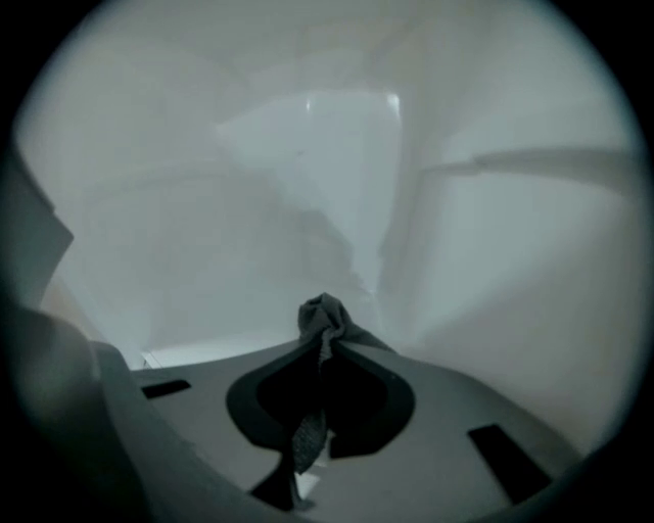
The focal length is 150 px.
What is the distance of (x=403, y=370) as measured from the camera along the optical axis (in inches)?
2.49

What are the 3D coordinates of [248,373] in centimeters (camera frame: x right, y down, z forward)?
(-3.6, 5.2, 5.7)

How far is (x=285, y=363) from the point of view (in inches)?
2.80

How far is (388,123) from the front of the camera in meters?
0.089

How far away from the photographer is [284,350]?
8.3cm

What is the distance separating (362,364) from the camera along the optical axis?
0.235ft

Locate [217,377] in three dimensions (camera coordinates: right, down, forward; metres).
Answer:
(-0.048, 0.051, 0.049)

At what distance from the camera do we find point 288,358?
76 mm

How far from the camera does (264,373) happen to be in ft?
0.196

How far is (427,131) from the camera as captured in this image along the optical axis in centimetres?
7.8

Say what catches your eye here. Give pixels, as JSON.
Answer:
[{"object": "cloth", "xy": [325, 317]}]
